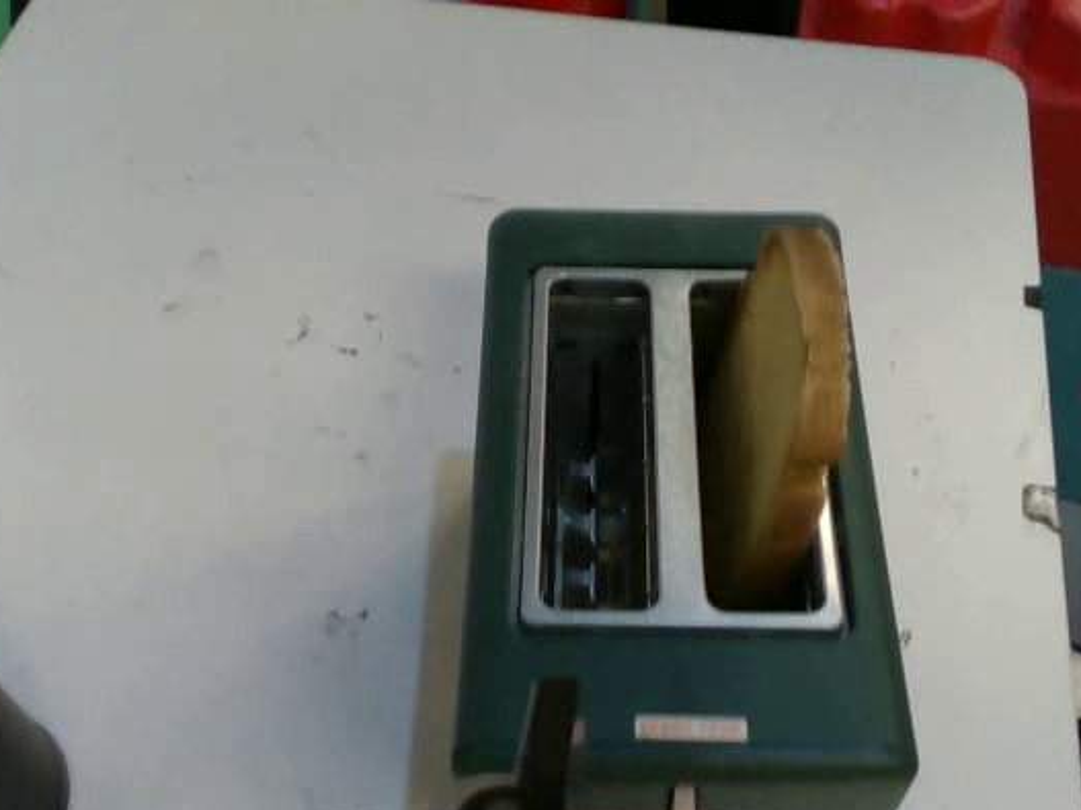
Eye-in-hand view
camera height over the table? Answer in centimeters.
Around 47.4 centimetres
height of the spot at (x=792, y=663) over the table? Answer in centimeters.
Around 16.2 centimetres
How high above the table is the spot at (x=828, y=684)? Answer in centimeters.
Around 16.2 centimetres
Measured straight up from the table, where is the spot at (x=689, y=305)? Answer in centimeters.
Around 15.0 centimetres
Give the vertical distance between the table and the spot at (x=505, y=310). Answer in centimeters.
Around 15.6 centimetres
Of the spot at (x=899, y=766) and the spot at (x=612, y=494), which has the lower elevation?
The spot at (x=612, y=494)
